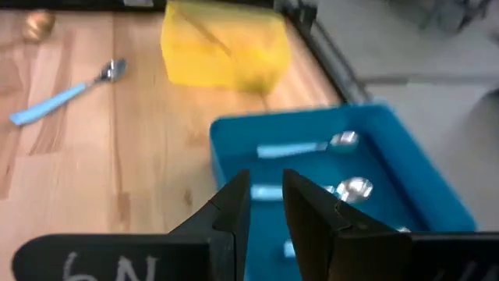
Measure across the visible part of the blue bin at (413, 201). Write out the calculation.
True size ≈ 27.6 cm
Opposite edges: (211, 126), (442, 178)
Apparent size = √((442 - 211)² + (178 - 126)²) = 237 px
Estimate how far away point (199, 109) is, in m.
0.36
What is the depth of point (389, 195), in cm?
33.8
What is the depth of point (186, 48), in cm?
43.8
